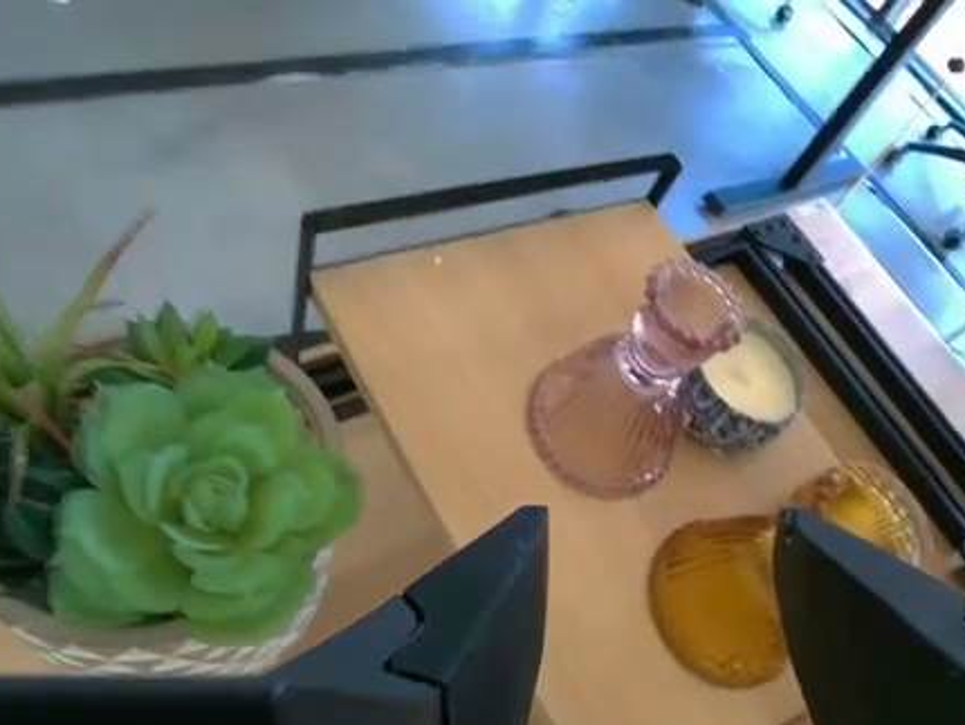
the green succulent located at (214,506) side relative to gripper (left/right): left
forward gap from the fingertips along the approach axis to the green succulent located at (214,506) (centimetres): 12
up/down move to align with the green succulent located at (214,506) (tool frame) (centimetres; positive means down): 6
